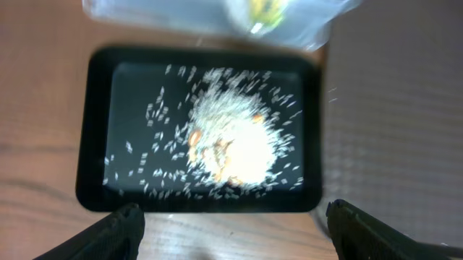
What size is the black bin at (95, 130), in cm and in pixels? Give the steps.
Physical size ~ 27.7 cm
Opposite edges: (82, 128), (320, 131)
Size in pixels = sqrt((320 - 82)**2 + (131 - 128)**2) = 238 px
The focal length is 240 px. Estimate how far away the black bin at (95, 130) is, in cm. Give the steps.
Distance from the camera = focal length * physical size / size in pixels = 240 * 27.7 / 238 = 27.9 cm
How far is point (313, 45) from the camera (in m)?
0.328
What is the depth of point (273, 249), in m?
0.294
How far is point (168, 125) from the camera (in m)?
0.297
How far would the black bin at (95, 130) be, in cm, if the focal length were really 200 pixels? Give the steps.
Distance from the camera = focal length * physical size / size in pixels = 200 * 27.7 / 238 = 23.3 cm
